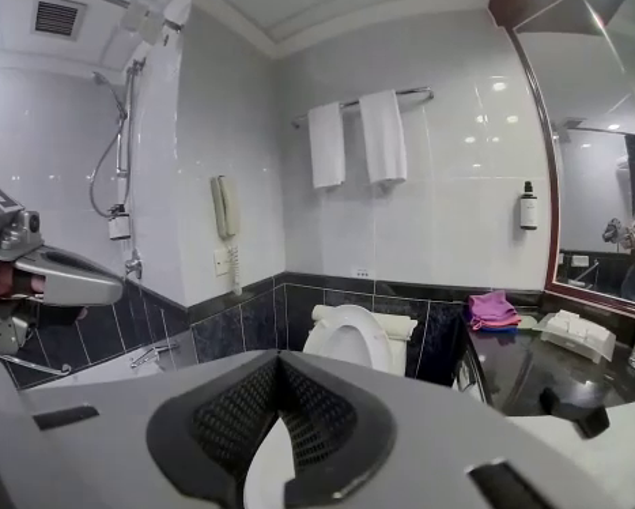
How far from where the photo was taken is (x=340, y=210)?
89.1 cm

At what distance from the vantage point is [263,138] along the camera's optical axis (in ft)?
2.77

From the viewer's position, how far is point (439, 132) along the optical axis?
2.208 feet

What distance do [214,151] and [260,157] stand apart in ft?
0.85

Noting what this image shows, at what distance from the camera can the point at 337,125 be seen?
2.450 feet

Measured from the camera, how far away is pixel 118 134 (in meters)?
0.62

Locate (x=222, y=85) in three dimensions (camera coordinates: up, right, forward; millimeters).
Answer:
(666, -345, 604)

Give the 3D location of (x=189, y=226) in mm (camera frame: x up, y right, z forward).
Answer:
(87, -396, 560)

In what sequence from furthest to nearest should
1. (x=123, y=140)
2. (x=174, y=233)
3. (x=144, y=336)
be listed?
(x=144, y=336)
(x=123, y=140)
(x=174, y=233)

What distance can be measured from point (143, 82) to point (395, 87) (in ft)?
3.67

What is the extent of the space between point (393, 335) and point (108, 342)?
148.7cm

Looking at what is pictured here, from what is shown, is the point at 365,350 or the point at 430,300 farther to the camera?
the point at 430,300

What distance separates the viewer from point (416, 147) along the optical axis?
0.72 meters

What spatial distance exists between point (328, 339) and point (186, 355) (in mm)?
537

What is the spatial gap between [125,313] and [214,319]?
786 millimetres

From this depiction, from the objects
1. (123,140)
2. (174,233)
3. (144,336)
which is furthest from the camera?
(144,336)

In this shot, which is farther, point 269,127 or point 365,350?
point 269,127

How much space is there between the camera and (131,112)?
1.993 feet

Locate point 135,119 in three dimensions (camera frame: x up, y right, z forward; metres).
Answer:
(0.634, -0.813, 0.611)

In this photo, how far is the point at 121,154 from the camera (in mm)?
645

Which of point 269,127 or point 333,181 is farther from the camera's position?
point 269,127

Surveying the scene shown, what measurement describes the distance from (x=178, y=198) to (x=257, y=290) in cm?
50.9

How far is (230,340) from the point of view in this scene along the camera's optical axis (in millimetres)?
734
